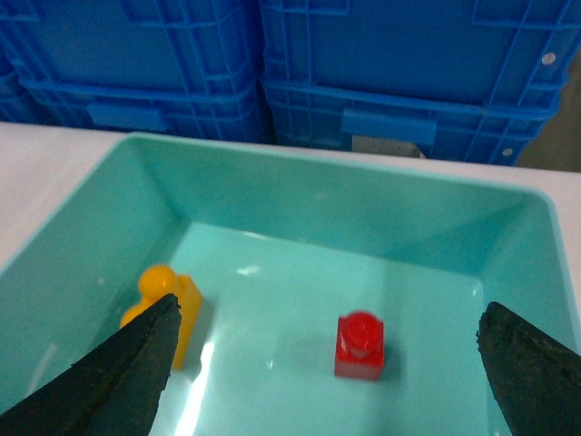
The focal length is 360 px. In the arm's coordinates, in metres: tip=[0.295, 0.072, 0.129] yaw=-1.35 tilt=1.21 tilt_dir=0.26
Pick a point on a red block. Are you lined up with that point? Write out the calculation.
Red block: pixel (359, 353)
Spot straight below the gripper: (333, 432)
Error right in the picture ≈ 0.018 m
Error up in the picture ≈ 0.036 m
Picture right, in the arm's axes = (cos(yaw), sin(yaw)) = (cos(-1.35), sin(-1.35)) = (0.219, -0.976)
Picture up, in the arm's axes = (-sin(yaw), cos(yaw)) = (0.976, 0.219)
Move = error right × picture right + error up × picture up = 0.018 × (0.219, -0.976) + 0.036 × (0.976, 0.219) = (0.039, -0.010) m
Goal = tip + move = (0.295, 0.072) + (0.039, -0.010) = (0.334, 0.062) m
Distance to move = √(0.039² + (-0.010)²) = 0.040 m
Lined up (within 0.02 m)? 0.040 ≥ 0.02, so no
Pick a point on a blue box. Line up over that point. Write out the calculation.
Blue box: pixel (315, 117)
Spot straight below the gripper: (333, 432)
Error right in the picture ≈ -0.006 m
Error up in the picture ≈ 0.328 m
Picture right, in the arm's axes = (cos(yaw), sin(yaw)) = (cos(-1.35), sin(-1.35)) = (0.219, -0.976)
Picture up, in the arm's axes = (-sin(yaw), cos(yaw)) = (0.976, 0.219)
Move = error right × picture right + error up × picture up = -0.006 × (0.219, -0.976) + 0.328 × (0.976, 0.219) = (0.319, 0.078) m
Goal = tip + move = (0.295, 0.072) + (0.319, 0.078) = (0.614, 0.150) m
Distance to move = √(0.319² + 0.078²) = 0.328 m
Lined up to begin with (within 0.02 m)? 0.328 ≥ 0.02, so no
